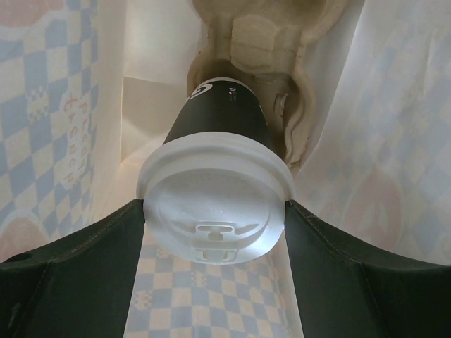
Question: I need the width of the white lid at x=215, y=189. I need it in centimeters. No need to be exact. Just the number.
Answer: 8

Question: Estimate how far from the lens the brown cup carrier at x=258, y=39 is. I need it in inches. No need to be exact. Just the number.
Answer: 8

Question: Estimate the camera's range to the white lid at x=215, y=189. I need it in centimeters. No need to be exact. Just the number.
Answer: 13

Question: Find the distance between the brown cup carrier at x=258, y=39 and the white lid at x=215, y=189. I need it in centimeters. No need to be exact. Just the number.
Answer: 14

